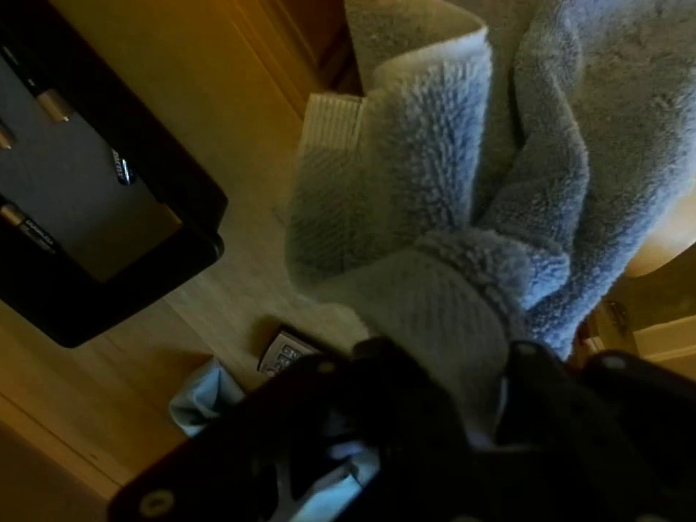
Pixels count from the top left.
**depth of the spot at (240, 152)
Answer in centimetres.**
31.4 cm.

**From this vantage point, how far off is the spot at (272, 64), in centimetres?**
27.9 cm.

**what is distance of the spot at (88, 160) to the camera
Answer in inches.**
12.9 in.

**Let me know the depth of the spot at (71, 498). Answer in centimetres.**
59.0 cm.

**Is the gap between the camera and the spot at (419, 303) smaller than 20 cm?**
Yes.

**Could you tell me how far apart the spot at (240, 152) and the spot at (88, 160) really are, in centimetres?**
9.8 cm.

